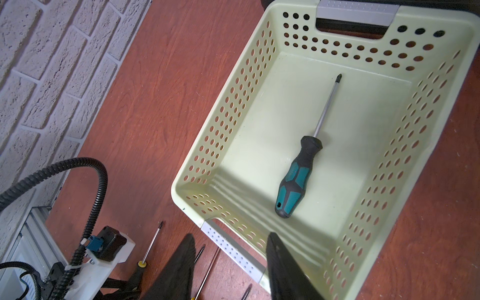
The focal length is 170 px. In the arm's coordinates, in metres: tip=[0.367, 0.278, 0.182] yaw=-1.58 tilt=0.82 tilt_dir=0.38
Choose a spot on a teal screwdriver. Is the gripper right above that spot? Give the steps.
Teal screwdriver: at (292, 188)
Where the gripper would land: (274, 214)
Error right in the image ≈ 0.030 m
Error up in the image ≈ 0.033 m
Image right, in the arm's axes = (cos(yaw), sin(yaw)) = (cos(-1.58), sin(-1.58)) = (-0.009, -1.000)
Image up, in the arm's axes = (-sin(yaw), cos(yaw)) = (1.000, -0.009)
Move = error right · image right + error up · image up = 0.030 · (-0.009, -1.000) + 0.033 · (1.000, -0.009) = (0.033, -0.030) m
New position = tip + move = (0.367, 0.278) + (0.033, -0.030) = (0.400, 0.248) m
Distance to move = √(0.033² + (-0.030)²) = 0.045 m
Lined up (within 0.02 m)? 0.045 ≥ 0.02, so no
